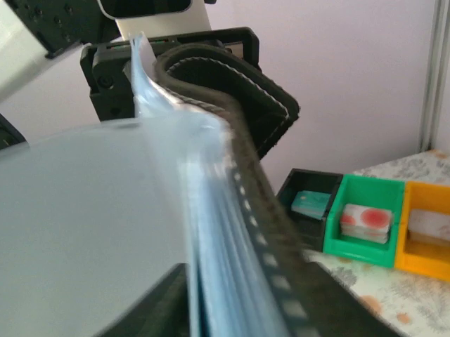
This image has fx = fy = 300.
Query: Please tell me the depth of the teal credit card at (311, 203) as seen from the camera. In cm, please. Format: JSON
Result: {"value_cm": 68.0}
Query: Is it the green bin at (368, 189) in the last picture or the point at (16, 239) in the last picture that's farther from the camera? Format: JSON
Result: {"value": "green bin at (368, 189) in the last picture"}
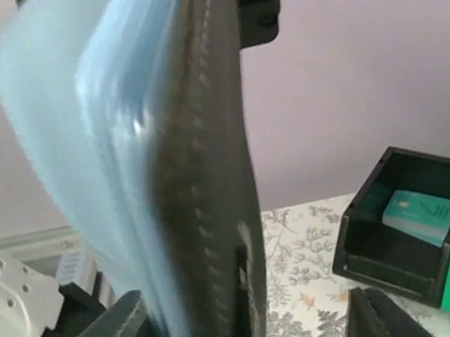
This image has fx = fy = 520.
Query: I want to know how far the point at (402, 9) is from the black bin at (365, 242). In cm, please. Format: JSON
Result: {"value_cm": 29.2}
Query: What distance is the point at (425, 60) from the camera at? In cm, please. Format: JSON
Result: {"value_cm": 66.5}
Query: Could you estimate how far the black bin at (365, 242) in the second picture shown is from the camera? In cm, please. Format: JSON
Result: {"value_cm": 62.9}
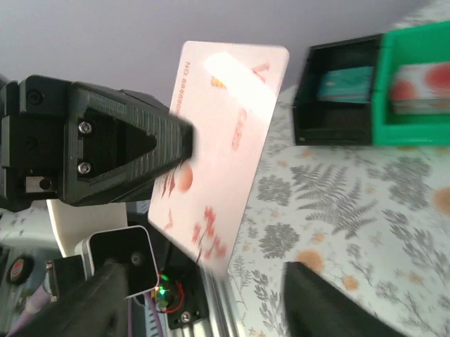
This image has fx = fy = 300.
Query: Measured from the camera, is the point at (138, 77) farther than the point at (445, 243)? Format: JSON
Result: {"value": true}
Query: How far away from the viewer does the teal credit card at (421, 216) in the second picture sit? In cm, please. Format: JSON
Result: {"value_cm": 63.9}
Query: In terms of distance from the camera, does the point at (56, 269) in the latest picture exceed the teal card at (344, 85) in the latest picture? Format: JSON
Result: {"value": false}
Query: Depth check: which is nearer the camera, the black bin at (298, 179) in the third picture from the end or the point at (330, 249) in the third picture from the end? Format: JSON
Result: {"value": "point at (330, 249) in the third picture from the end"}
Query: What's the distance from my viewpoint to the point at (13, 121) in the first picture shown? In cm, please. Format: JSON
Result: {"value_cm": 65.2}
